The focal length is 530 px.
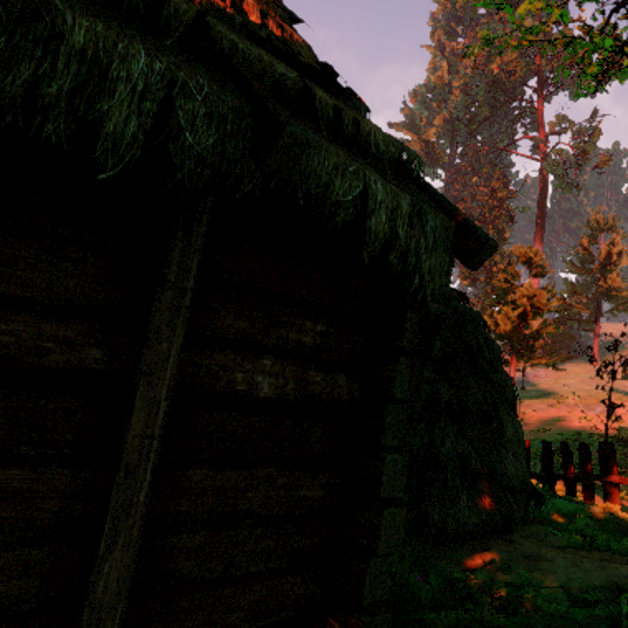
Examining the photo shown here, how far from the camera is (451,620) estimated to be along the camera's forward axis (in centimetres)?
438

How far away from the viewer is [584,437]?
84.7ft

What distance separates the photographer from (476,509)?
585cm

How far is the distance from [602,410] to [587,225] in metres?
29.2

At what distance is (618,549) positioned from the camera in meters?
5.61

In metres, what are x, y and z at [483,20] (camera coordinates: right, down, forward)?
(24.02, -41.71, 72.28)

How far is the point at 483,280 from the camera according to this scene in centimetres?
6163

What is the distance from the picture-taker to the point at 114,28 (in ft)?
8.28

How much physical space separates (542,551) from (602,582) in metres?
0.68

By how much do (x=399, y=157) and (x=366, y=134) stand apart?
0.45m

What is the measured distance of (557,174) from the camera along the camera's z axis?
198 feet

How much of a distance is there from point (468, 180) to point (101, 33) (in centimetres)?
6944

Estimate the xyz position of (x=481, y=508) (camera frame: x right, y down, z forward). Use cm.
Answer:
(185, 210, 589)

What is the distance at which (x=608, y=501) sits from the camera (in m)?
9.47

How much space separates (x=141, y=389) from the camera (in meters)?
2.92

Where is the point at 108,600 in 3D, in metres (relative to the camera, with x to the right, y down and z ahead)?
(-1.07, 1.49, 2.87)
